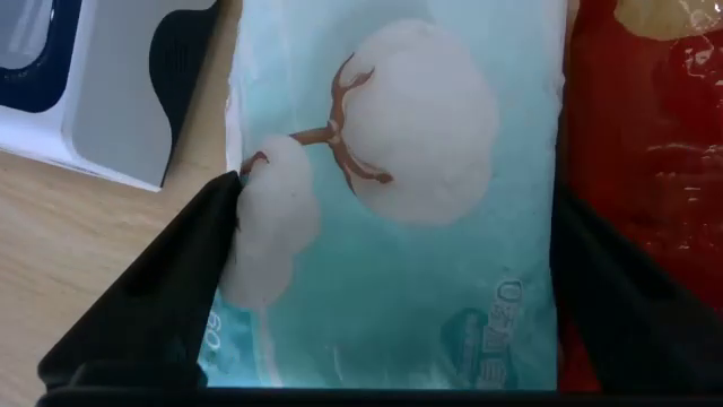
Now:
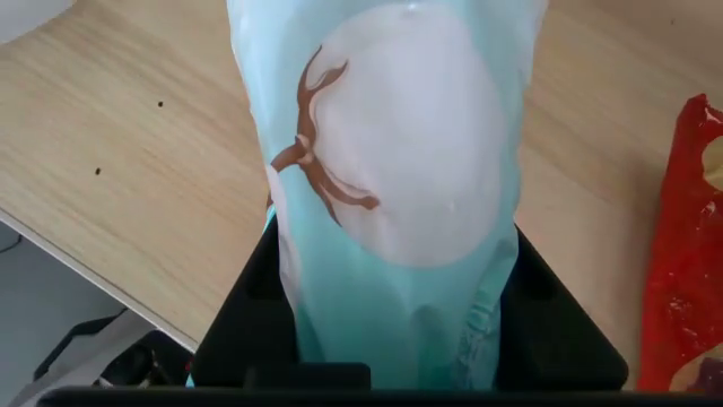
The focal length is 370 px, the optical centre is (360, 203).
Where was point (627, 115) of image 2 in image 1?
out of view
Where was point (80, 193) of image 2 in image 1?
out of view
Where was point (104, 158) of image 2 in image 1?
out of view
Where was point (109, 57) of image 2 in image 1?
out of view
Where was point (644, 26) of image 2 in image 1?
out of view
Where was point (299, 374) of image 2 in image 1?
on the gripper
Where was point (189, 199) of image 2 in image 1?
out of view
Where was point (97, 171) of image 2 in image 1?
out of view
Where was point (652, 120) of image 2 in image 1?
out of view
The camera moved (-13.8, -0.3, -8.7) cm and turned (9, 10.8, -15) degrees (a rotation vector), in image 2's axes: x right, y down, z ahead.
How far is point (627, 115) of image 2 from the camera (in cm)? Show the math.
Match in image 1: out of view, so can't triangulate
Depth by eye ≈ 29.4 cm
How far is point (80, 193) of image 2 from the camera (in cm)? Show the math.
Match in image 1: out of view, so can't triangulate
Depth by eye ≈ 21.2 cm
